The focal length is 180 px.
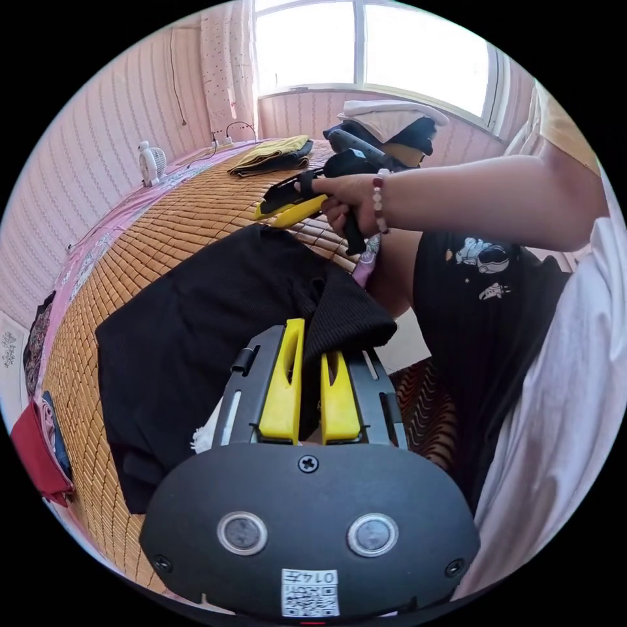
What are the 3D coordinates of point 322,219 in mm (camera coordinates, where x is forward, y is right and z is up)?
(311, 12, 186)

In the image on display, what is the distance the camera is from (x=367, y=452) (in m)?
0.05

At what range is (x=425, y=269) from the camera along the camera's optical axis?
214 mm

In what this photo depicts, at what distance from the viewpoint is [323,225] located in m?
0.30

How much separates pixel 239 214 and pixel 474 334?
440 millimetres

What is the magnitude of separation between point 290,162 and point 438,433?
2.321ft

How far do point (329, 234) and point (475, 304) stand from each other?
239 millimetres

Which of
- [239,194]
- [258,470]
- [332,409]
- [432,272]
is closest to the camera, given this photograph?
[258,470]

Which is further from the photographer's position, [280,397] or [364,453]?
[280,397]

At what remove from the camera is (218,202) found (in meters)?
0.37

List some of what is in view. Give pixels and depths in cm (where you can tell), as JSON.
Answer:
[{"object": "bamboo mat", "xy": [170, 215], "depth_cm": 37.5}, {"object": "small white fan", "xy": [150, 164]}, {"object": "black long sleeve", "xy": [196, 313]}, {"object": "red cloth", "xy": [32, 444]}]

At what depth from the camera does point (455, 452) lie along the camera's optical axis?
5.63 inches

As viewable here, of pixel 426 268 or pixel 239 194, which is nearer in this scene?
pixel 426 268

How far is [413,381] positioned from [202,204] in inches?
25.61

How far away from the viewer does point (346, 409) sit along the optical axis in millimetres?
68

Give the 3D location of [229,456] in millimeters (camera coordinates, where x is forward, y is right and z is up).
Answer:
(44, -27, -43)

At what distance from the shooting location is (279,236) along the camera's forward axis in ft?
0.81

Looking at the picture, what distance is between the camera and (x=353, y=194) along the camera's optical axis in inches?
6.87
